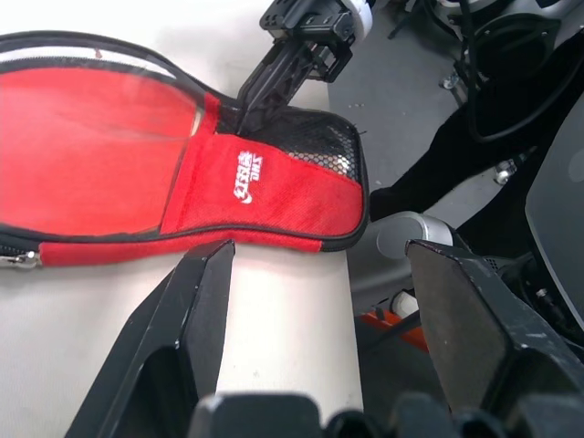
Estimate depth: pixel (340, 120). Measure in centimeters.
27.7
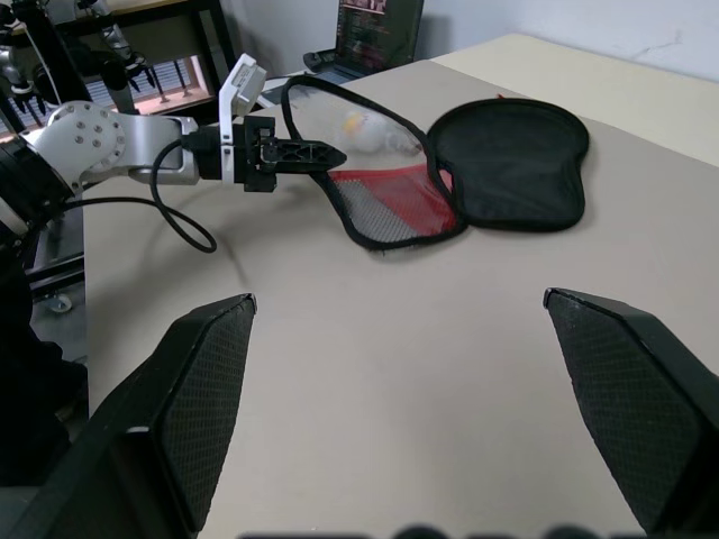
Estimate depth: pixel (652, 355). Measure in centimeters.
6.8
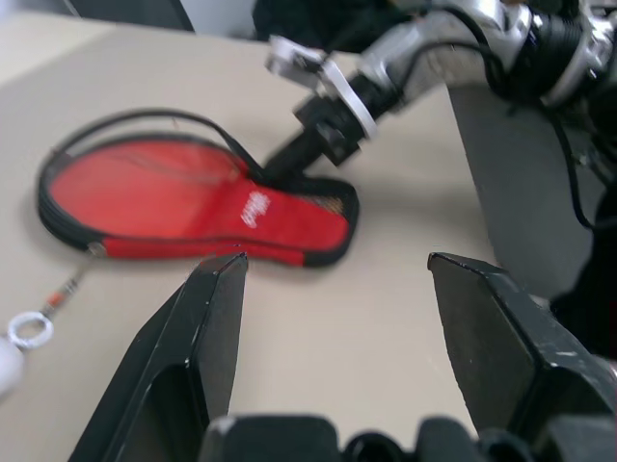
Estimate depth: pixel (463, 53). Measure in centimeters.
28.1
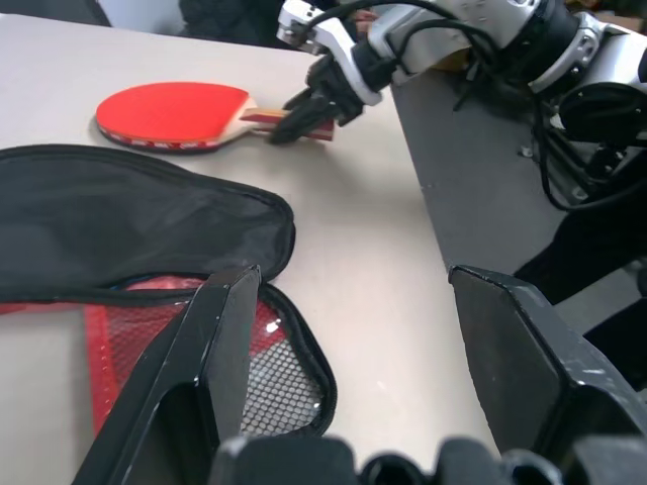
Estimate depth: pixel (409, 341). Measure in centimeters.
26.2
